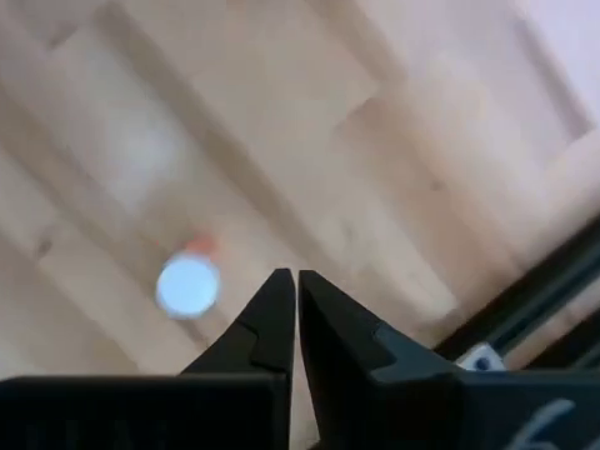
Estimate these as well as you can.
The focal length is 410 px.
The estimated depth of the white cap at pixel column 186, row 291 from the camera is 18.1 centimeters.
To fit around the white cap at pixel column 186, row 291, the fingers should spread 2.7 centimeters.
